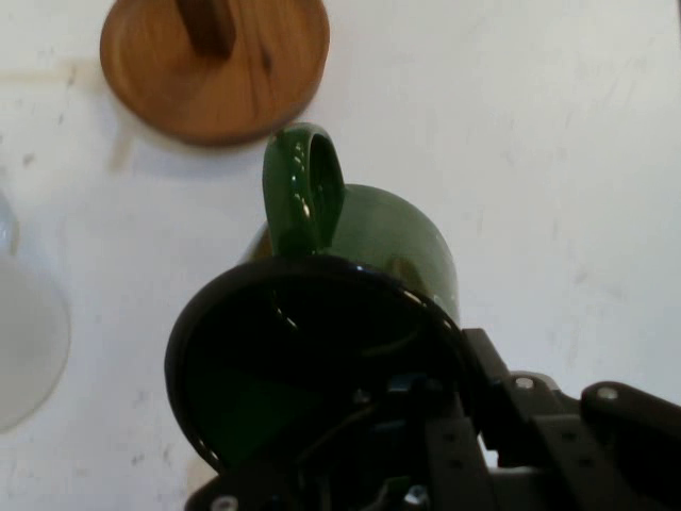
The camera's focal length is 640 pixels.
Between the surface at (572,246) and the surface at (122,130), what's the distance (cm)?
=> Approximately 28.3 cm.
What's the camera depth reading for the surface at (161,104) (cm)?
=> Approximately 39.7 cm.
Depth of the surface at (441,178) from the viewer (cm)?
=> Approximately 38.6 cm.
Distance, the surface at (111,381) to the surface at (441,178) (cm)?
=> Approximately 22.0 cm.
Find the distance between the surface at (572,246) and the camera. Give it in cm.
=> Approximately 36.5 cm.
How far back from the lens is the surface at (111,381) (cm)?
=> Approximately 35.4 cm.
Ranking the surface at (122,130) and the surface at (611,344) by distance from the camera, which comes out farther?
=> The surface at (122,130).
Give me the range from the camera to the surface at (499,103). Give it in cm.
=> Approximately 40.2 cm.
